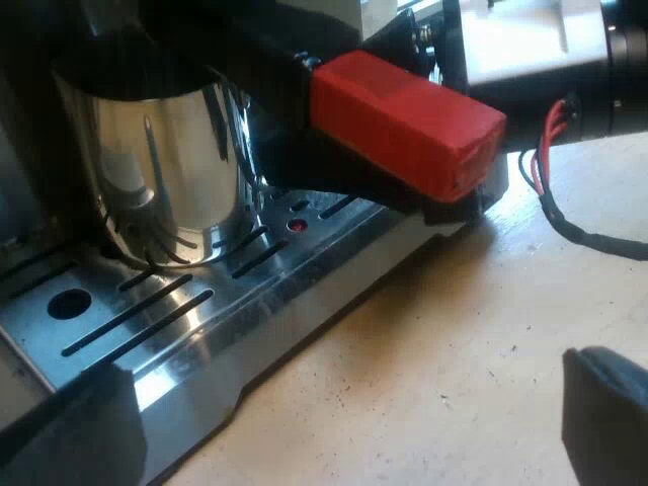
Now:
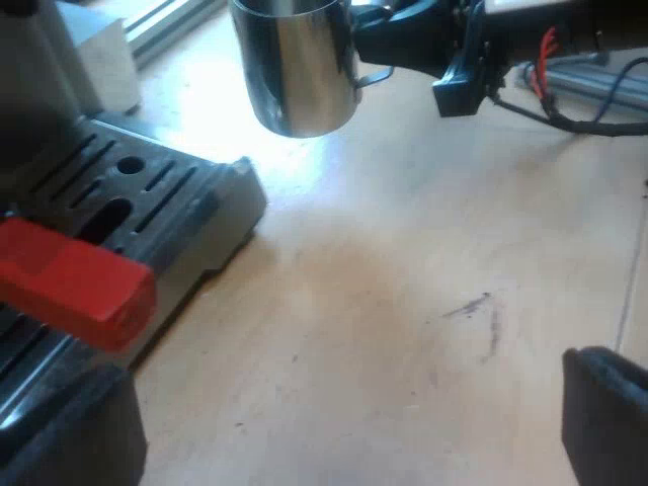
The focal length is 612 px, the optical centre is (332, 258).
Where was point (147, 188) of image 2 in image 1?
hidden
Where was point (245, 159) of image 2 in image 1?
hidden
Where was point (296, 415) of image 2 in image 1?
[511, 405]
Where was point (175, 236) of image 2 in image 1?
hidden
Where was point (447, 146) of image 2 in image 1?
out of view
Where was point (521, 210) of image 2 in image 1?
out of view
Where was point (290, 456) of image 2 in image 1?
[500, 445]
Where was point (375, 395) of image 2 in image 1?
hidden
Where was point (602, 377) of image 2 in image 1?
on the gripper
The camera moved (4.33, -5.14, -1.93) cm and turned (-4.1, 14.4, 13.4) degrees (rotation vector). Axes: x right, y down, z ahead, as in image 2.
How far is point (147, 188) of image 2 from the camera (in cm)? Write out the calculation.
Same point in image 1: hidden, so can't triangulate
Estimated depth ≈ 39.3 cm
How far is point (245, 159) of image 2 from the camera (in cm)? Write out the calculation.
Same point in image 1: hidden, so can't triangulate
Estimated depth ≈ 42.1 cm
